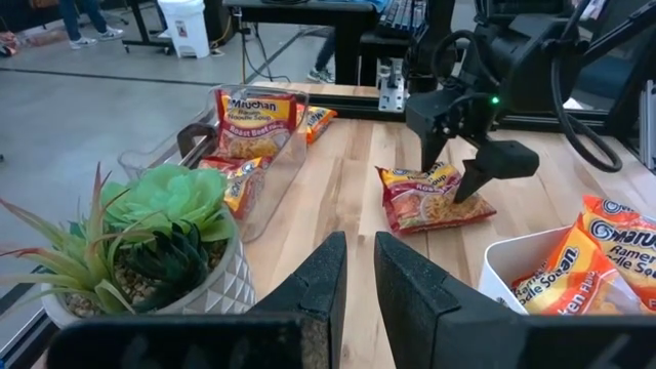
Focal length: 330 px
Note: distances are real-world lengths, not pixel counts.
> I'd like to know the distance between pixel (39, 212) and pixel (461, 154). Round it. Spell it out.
eighty-six inches
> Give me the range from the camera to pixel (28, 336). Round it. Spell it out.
twelve inches
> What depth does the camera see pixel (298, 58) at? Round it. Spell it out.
one hundred forty-five inches
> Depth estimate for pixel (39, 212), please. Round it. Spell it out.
seventy inches
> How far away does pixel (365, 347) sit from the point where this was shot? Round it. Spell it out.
twelve inches
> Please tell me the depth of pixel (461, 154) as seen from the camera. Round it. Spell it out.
twenty-three inches
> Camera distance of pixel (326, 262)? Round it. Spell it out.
three inches
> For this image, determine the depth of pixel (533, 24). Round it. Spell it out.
eleven inches
